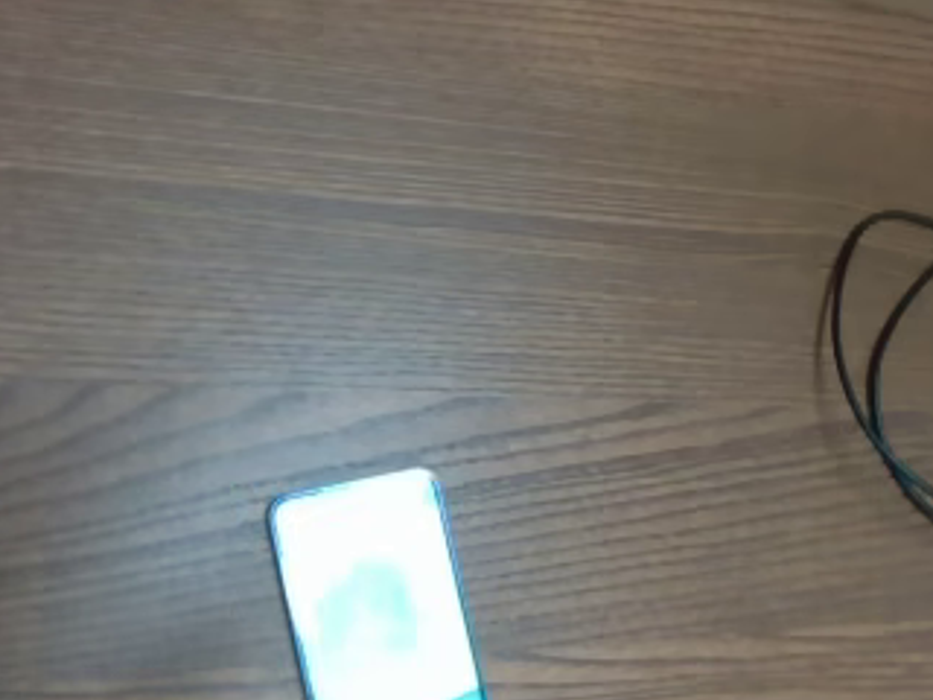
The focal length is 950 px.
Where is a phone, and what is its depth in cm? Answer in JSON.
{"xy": [357, 532], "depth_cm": 41.2}
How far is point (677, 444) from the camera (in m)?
0.49
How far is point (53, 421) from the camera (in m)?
0.38
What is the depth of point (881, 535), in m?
0.53
